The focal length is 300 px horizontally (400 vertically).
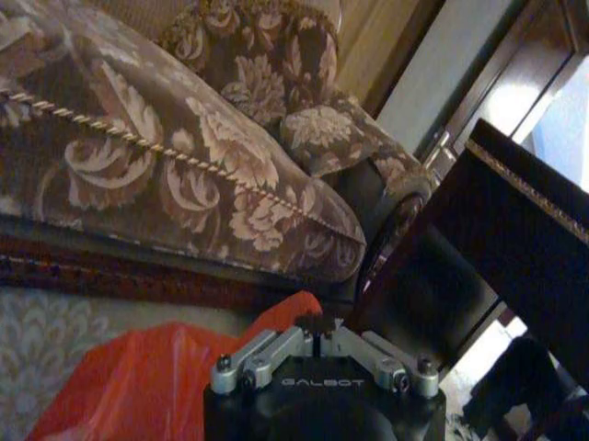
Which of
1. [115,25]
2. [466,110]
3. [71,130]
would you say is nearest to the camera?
[71,130]

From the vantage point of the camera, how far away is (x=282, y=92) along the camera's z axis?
1368 mm

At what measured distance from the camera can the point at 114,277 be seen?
722 millimetres

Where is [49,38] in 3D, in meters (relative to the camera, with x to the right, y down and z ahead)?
(-0.401, -0.223, 0.481)

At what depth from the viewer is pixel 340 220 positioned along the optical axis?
3.390 ft

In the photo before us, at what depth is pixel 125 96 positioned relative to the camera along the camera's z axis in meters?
0.544

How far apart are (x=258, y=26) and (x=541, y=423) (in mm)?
1858

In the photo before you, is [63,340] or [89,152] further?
[63,340]

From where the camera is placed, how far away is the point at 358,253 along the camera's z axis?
1.131 metres

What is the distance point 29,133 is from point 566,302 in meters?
0.832

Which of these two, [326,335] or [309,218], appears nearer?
[326,335]

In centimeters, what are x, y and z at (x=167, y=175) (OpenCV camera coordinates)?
(-26.2, -7.2, 59.7)

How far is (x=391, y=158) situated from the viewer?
1281 millimetres

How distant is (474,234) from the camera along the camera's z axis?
545 mm

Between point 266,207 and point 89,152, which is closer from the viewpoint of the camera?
point 89,152

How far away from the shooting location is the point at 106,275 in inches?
27.85

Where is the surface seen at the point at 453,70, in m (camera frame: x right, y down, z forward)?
(1.185, -0.879, 2.287)

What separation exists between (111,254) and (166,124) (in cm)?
29.2

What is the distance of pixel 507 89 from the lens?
2.284 m

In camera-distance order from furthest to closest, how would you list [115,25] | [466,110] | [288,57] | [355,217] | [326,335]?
[466,110] > [288,57] > [355,217] > [115,25] > [326,335]

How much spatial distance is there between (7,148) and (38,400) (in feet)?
1.251

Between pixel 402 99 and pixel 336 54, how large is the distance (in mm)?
1300

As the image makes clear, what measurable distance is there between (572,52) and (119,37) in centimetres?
319.4
